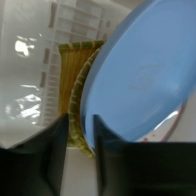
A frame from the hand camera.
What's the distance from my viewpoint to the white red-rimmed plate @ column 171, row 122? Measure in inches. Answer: Roughly 12.8 in.
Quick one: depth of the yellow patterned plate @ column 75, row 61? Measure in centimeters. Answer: Roughly 18.7 cm.
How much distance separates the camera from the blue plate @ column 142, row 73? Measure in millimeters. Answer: Roughly 182 mm.
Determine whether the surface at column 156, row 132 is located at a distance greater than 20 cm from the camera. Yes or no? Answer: Yes.
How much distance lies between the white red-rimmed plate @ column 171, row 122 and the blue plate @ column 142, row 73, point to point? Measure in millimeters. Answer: Roughly 188 mm.
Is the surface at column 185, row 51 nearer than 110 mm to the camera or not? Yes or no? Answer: No.
